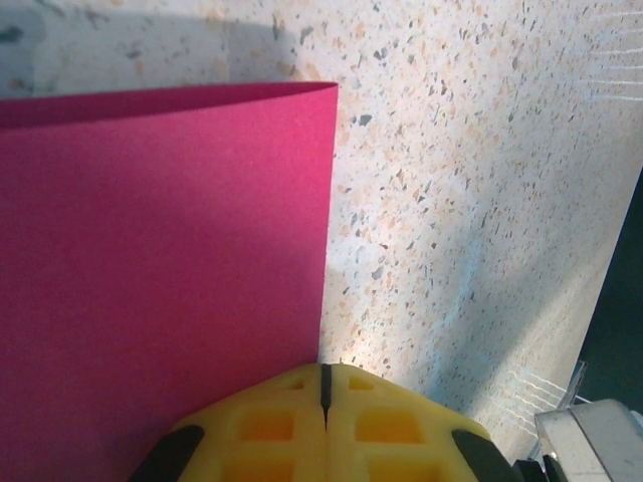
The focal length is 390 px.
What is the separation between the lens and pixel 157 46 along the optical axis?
4.9 cm

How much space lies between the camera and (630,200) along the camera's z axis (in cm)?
42.4

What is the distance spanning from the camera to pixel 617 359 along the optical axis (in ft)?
1.75

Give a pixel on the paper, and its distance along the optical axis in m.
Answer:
[161,261], 0.054 m

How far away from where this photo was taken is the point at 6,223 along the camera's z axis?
0.04 m

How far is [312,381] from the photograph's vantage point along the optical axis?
3.12 inches

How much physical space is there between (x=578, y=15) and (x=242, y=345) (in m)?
0.17

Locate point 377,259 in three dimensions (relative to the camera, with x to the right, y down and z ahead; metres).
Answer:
(0.014, 0.005, 0.098)

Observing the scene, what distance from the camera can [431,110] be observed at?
97 millimetres

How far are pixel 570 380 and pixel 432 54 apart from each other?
21.76 inches

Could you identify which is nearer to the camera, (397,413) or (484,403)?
(397,413)

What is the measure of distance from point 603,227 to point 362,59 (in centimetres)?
36.1

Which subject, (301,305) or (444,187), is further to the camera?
(444,187)

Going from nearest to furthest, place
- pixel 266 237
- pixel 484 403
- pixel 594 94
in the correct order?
pixel 266 237 < pixel 594 94 < pixel 484 403

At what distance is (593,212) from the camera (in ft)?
0.94

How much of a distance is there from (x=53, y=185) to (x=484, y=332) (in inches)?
7.15

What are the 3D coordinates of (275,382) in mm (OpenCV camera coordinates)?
(-9, 29, 79)

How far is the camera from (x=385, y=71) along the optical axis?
0.264 feet
